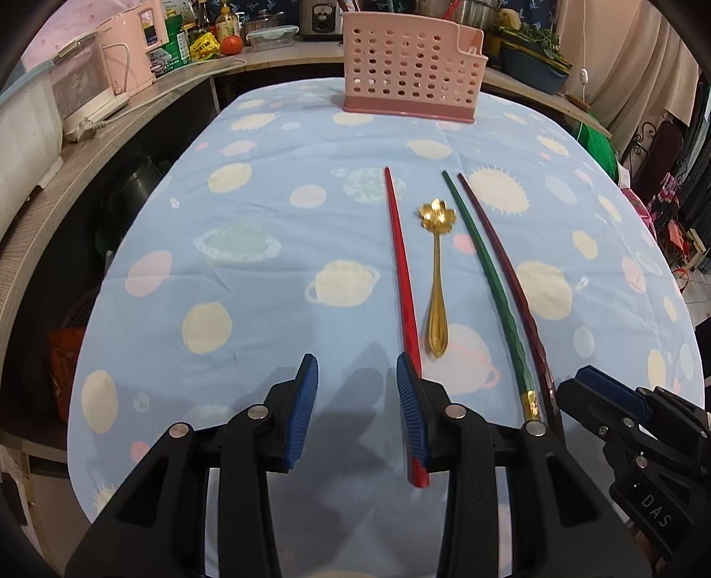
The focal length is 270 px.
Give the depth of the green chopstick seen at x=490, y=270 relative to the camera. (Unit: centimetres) That's 16.9 centimetres.
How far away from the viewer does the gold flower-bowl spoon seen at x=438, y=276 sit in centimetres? The camera is 17.0 centimetres from the gold flower-bowl spoon seen at x=438, y=276.
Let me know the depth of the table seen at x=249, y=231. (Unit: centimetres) About 18.8 centimetres from the camera.
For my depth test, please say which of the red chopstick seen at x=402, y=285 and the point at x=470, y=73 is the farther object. My answer is the point at x=470, y=73.
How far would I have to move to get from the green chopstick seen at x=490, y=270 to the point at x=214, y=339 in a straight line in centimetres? It's about 18.1 centimetres.
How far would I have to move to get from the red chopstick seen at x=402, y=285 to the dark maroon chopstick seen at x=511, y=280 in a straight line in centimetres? Roughly 7.9 centimetres.
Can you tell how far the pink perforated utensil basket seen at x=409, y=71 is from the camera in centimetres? 25.3 centimetres, roughly.
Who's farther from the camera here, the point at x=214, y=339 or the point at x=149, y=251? Probably the point at x=149, y=251.
